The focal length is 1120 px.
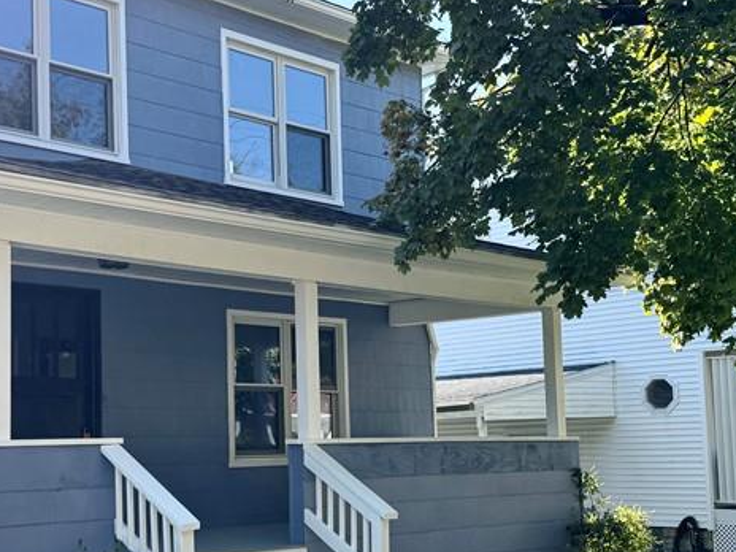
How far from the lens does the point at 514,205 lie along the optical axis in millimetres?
8930

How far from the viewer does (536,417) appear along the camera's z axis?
1876 centimetres

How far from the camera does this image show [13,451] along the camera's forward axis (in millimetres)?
7478

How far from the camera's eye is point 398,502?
9880mm

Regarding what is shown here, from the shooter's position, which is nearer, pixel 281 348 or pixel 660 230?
pixel 660 230

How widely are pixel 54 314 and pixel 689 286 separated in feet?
18.8

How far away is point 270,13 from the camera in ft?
42.8

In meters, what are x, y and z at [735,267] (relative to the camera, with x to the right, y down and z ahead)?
(2.85, -0.06, 8.98)

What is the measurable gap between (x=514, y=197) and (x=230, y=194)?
8.20 ft

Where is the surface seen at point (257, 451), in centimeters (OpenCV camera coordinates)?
(-120, 191, 1212)

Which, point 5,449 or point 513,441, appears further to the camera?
point 513,441

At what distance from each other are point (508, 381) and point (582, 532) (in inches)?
341

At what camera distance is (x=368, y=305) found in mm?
13770

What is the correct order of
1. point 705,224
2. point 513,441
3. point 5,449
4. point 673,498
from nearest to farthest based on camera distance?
point 5,449 → point 705,224 → point 513,441 → point 673,498

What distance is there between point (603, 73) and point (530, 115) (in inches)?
22.9

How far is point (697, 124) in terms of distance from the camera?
31.0 feet

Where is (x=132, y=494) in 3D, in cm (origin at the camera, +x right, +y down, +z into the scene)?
(-170, 158, 797)

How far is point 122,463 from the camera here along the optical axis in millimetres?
7920

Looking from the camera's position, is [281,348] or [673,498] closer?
[281,348]

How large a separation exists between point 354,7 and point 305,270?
87.7 inches

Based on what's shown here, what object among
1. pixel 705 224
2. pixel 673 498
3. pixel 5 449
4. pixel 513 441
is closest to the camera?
pixel 5 449

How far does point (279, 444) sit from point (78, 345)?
2775mm

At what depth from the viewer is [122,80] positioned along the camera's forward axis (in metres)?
11.4
